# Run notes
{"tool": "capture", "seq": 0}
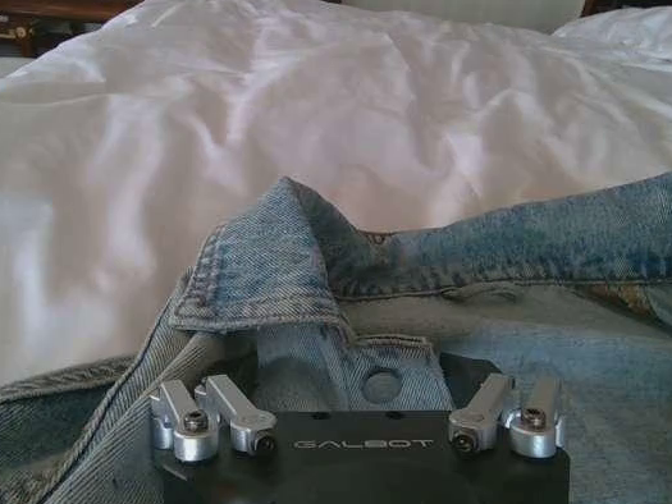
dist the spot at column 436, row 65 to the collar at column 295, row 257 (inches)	24.4
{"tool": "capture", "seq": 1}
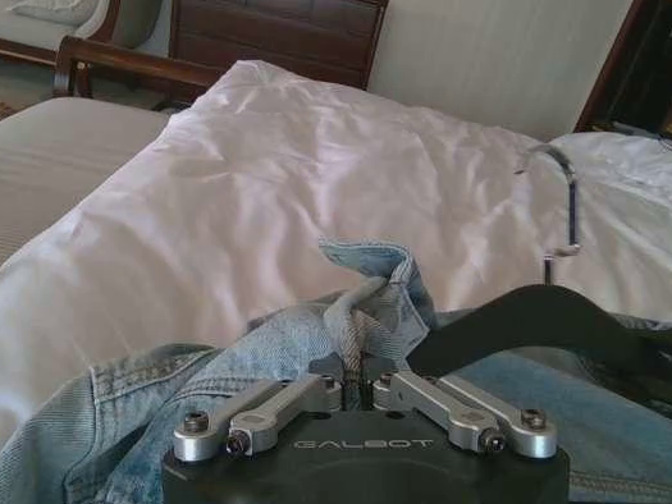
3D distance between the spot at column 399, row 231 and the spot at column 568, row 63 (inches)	130.1
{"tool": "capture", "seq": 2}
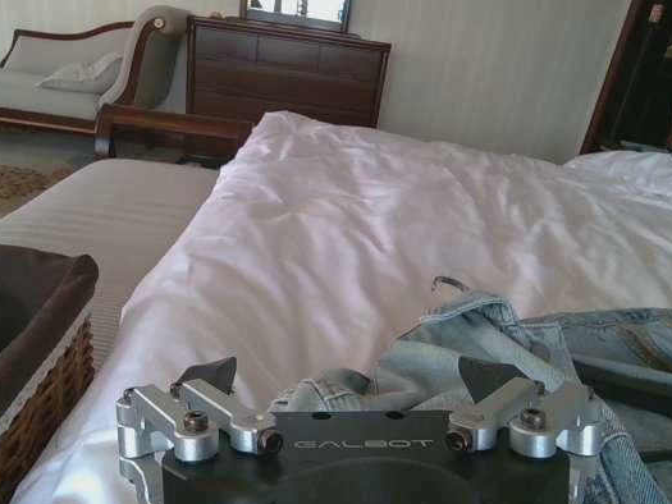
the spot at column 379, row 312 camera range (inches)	21.2
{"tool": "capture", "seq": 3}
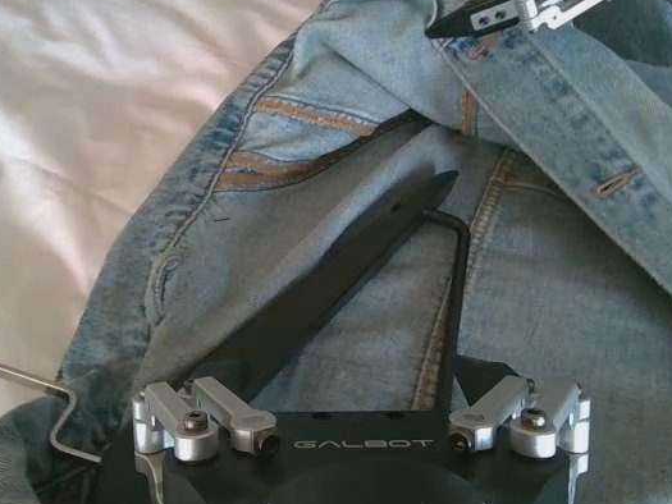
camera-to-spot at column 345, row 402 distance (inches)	9.3
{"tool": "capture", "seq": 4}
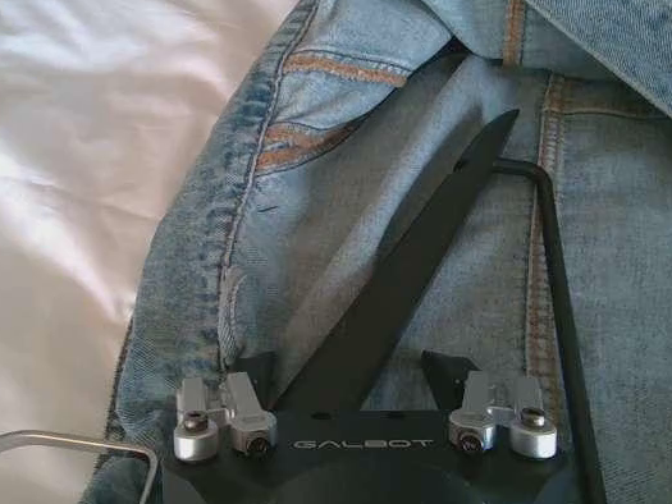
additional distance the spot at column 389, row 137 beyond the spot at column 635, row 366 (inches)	3.1
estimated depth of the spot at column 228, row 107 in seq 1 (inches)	38.5
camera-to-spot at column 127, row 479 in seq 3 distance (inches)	7.3
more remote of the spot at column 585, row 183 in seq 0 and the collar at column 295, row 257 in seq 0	spot at column 585, row 183 in seq 0
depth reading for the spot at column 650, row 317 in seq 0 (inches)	11.3
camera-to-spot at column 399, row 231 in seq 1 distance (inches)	26.3
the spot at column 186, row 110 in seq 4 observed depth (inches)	13.1
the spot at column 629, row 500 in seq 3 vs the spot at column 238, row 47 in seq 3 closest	spot at column 629, row 500 in seq 3
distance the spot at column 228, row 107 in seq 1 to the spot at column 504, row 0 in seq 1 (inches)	112.4
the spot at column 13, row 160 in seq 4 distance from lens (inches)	12.1
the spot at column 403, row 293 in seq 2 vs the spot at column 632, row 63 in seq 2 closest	spot at column 403, row 293 in seq 2
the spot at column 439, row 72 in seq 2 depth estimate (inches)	134.2
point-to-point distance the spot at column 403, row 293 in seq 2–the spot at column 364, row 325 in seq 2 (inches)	4.0
